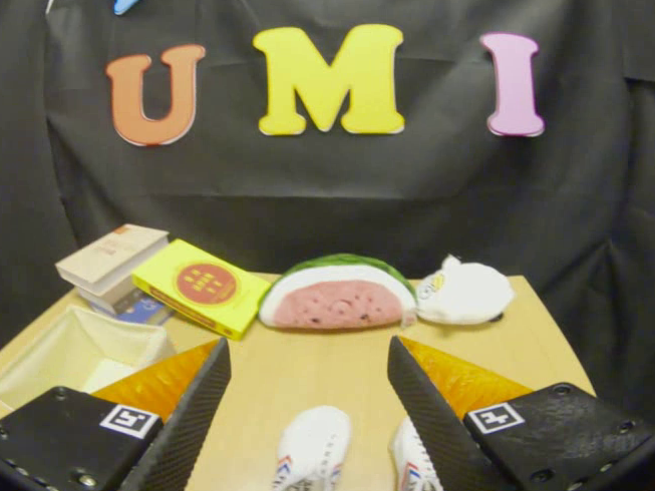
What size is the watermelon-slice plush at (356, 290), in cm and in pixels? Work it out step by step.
Physical size ≈ 26.4 cm
Edge pixels: (266, 293), (413, 289)
Size in the image = √((413 − 266)² + (293 − 289)²) = 147 px
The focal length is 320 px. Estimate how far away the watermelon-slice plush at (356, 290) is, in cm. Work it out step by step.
Depth = focal length × physical size / size in the image = 320 × 26.4 / 147 = 57.5 cm
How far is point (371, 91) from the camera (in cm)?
72.1
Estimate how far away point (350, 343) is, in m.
0.522
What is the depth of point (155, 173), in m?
0.848
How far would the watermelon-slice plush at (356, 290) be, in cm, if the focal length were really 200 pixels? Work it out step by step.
Depth = focal length × physical size / size in the image = 200 × 26.4 / 147 = 35.9 cm
